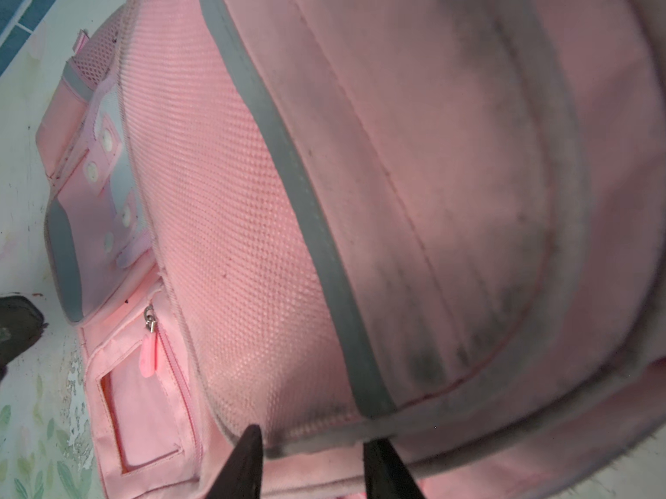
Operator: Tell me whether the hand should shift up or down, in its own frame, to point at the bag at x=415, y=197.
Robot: up
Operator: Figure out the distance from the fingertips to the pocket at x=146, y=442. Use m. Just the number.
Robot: 0.178
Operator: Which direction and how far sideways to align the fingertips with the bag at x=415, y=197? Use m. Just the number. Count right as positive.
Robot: 0.028
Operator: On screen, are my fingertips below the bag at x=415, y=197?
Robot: yes
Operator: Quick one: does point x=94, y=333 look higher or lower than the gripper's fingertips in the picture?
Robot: higher
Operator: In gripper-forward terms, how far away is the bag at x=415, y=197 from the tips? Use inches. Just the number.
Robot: 0.5
